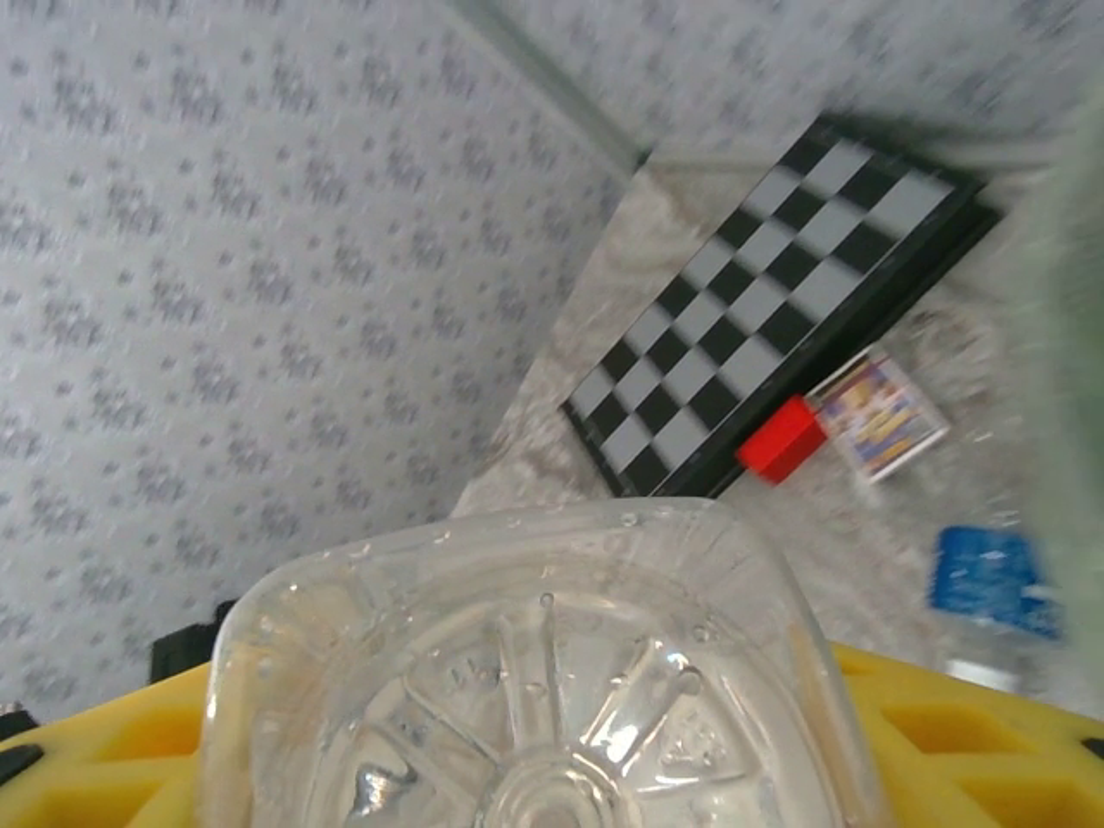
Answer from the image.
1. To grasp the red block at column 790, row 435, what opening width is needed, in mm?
38 mm
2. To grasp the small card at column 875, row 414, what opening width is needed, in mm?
65 mm
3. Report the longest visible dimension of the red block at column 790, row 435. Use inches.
2.4 in
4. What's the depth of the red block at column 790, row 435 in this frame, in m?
0.491 m
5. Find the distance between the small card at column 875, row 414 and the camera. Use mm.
463 mm
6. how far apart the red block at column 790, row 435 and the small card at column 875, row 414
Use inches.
2.3 in
